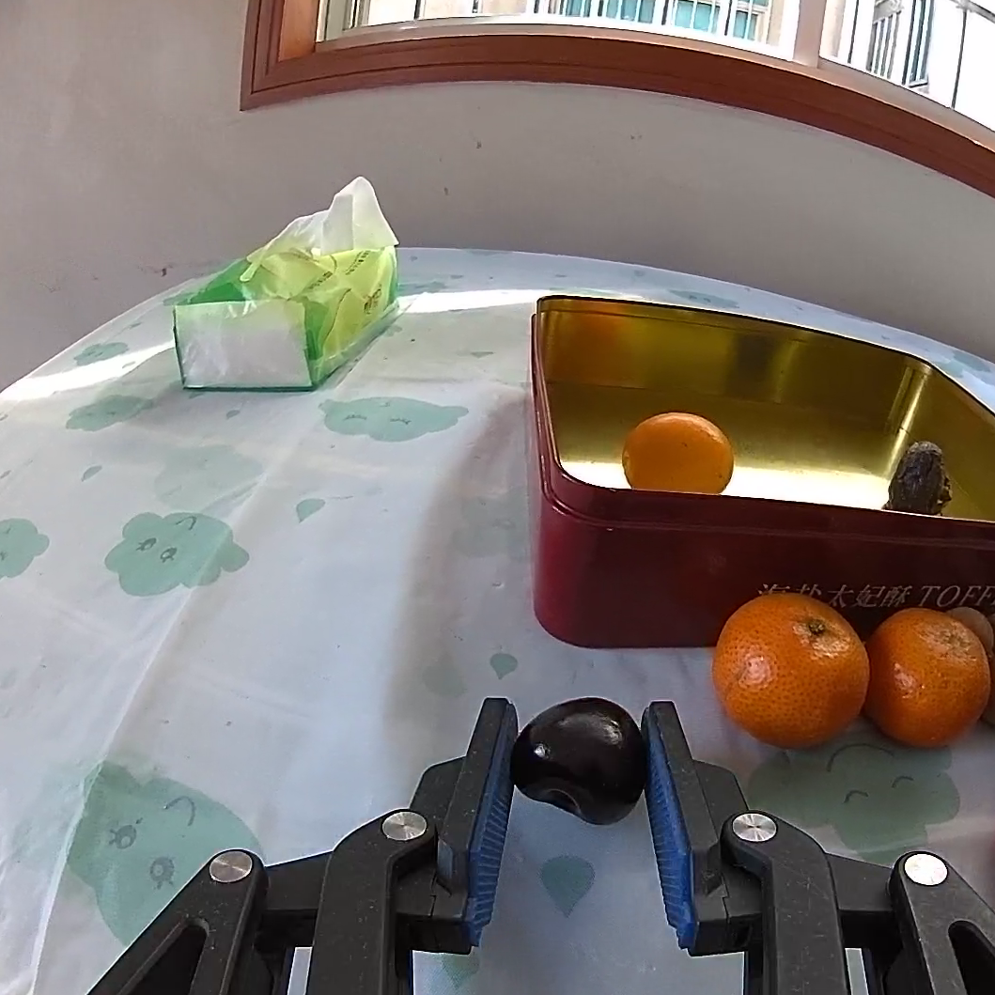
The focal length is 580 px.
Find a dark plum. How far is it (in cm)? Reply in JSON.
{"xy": [578, 762], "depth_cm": 10.7}
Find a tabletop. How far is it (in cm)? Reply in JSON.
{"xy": [198, 681], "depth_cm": 13.3}
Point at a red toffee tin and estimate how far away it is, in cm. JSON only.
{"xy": [761, 580], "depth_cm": 15.0}
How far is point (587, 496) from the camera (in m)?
0.135
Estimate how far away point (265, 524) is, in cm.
18.6
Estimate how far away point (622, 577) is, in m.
0.147
